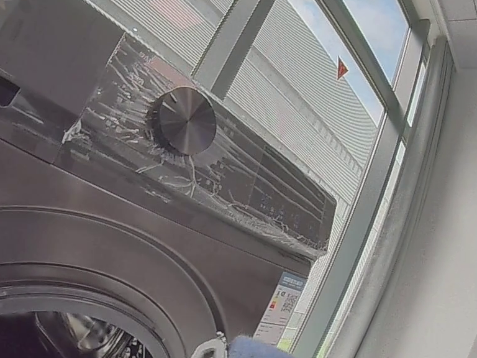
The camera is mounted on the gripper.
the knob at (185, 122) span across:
6.3 centimetres.
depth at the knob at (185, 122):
27.0 centimetres.
